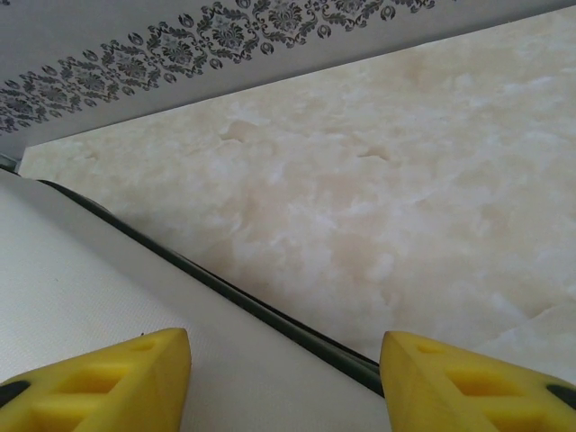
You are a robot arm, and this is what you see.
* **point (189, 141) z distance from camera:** 41.2 cm
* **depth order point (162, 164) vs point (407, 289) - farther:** point (162, 164)
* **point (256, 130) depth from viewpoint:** 38.3 cm
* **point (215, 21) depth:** 33.1 cm
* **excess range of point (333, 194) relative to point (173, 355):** 24.4 cm
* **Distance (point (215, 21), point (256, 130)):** 11.0 cm
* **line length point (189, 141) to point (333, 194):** 19.0 cm
